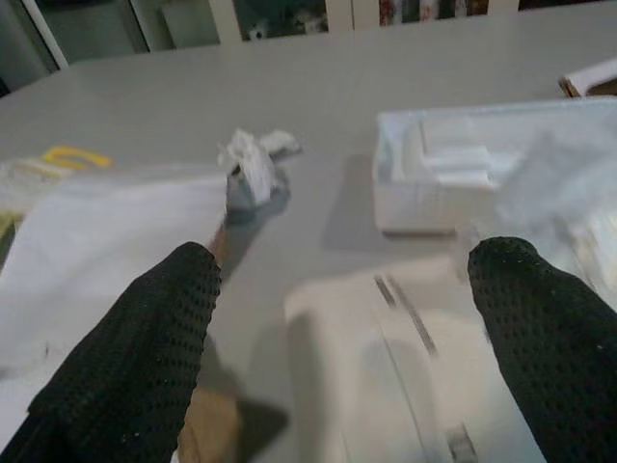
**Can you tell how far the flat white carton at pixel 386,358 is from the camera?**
132 mm

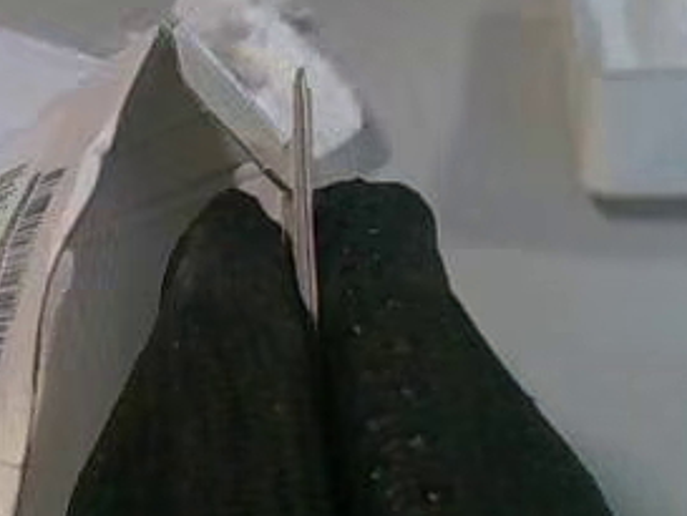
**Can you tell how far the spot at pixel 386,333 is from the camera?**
72 mm

